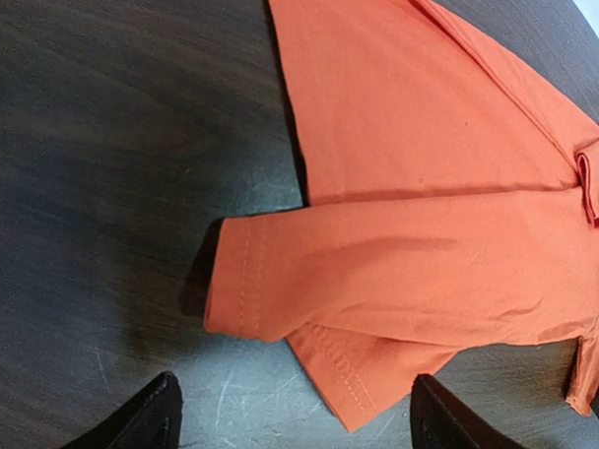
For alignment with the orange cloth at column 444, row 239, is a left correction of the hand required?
no

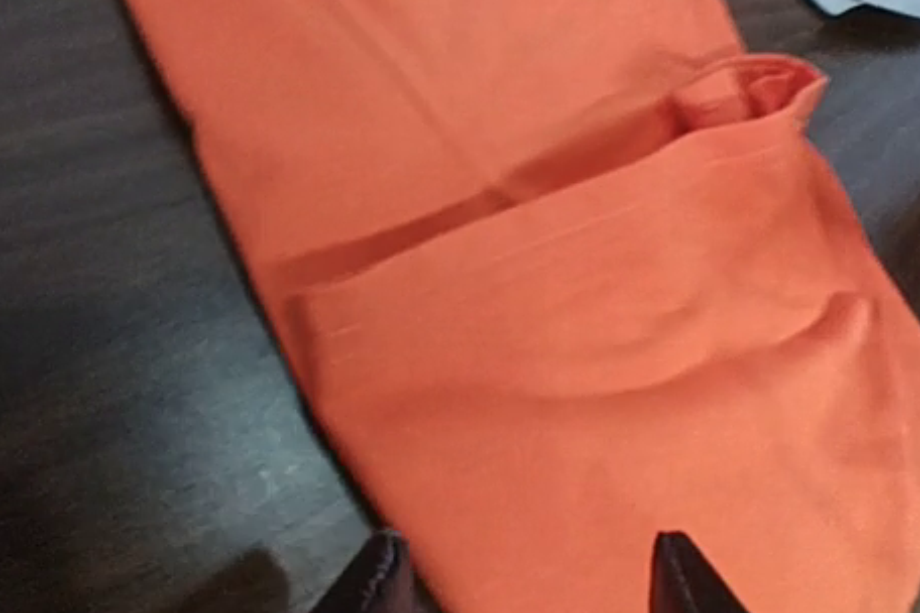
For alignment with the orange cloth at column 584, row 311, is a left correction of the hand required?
no

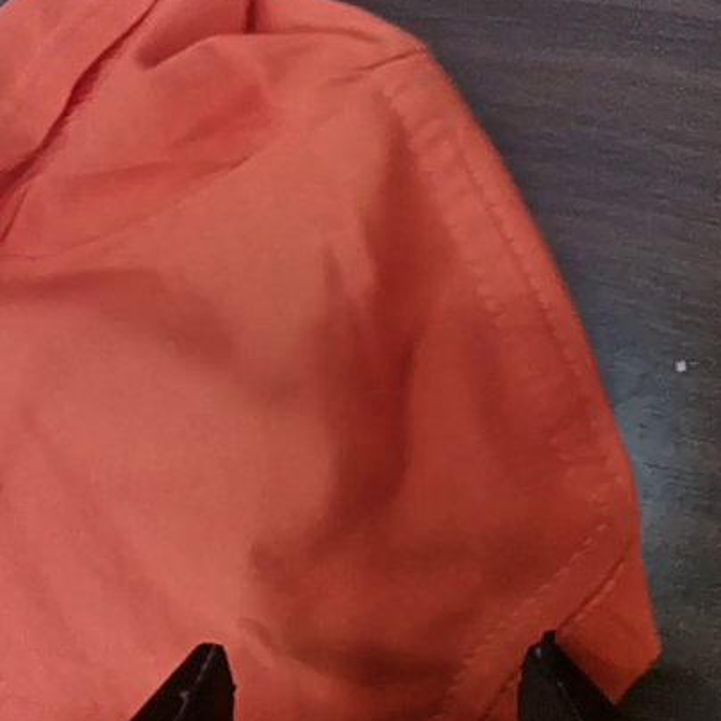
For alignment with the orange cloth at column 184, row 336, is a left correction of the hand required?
yes

